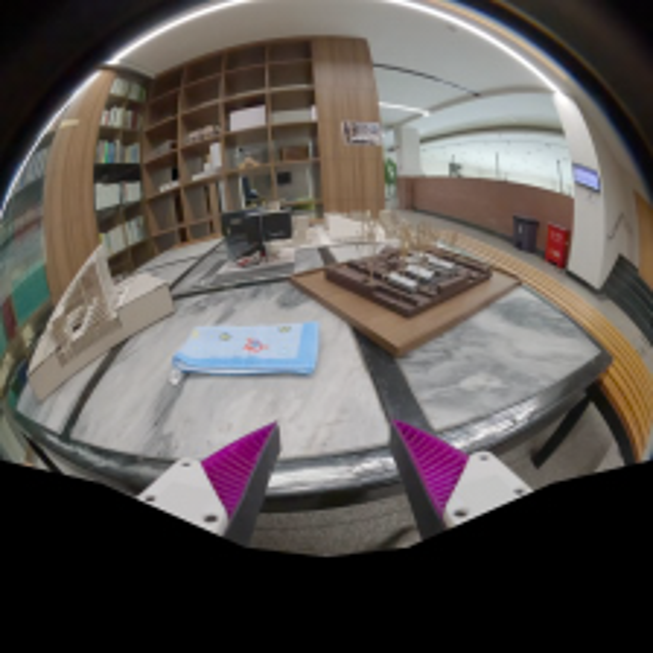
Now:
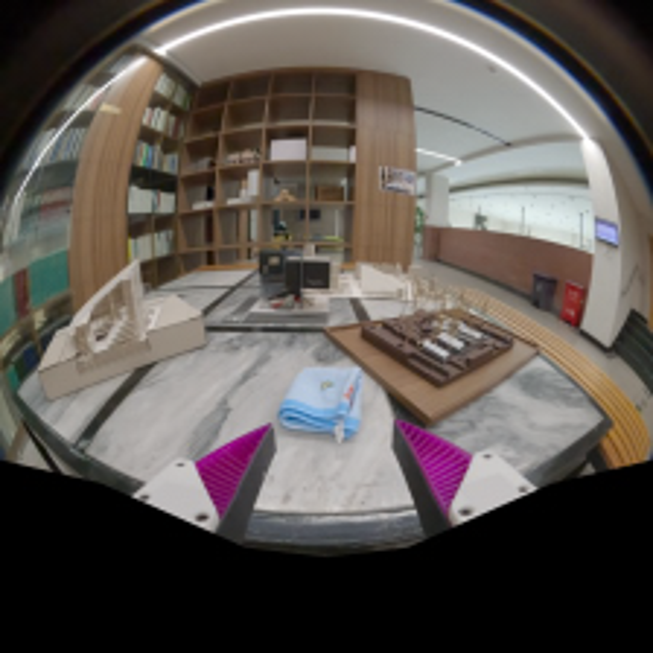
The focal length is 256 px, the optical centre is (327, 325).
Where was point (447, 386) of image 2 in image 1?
[417, 316]
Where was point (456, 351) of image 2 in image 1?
[425, 281]
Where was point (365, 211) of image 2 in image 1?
[332, 166]
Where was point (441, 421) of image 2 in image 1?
[412, 351]
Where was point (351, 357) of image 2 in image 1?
[315, 298]
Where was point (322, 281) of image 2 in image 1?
[283, 231]
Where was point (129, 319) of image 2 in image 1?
[99, 300]
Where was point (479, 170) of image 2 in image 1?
[448, 120]
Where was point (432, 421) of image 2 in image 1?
[401, 351]
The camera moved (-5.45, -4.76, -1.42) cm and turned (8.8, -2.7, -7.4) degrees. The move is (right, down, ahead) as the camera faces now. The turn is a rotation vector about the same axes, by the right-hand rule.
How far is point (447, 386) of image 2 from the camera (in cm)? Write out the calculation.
Match in image 1: (417, 316)
Lens distortion: too large to triangulate
Depth by eye ~ 48.3 cm
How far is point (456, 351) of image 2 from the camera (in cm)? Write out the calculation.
Match in image 1: (425, 281)
Lens distortion: too large to triangulate
Depth by eye ~ 56.0 cm
